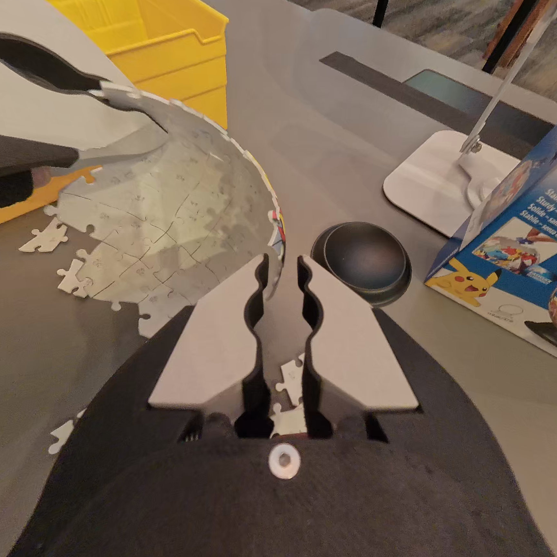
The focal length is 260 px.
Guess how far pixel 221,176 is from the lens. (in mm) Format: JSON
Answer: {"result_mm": 174}
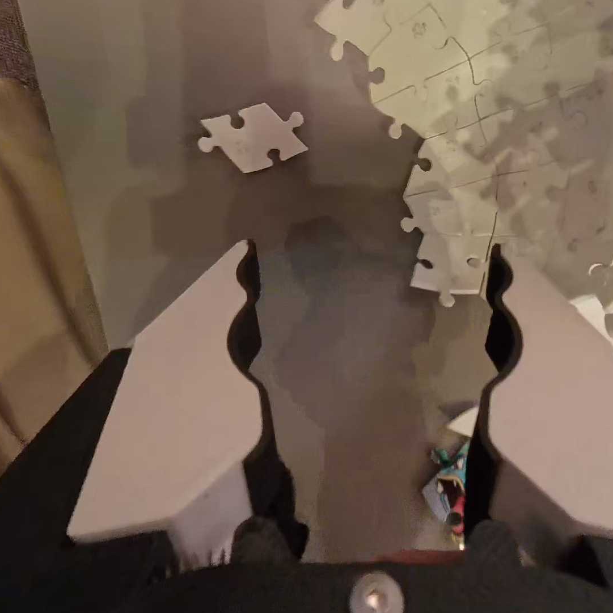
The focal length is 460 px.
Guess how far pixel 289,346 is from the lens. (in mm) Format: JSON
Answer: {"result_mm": 176}
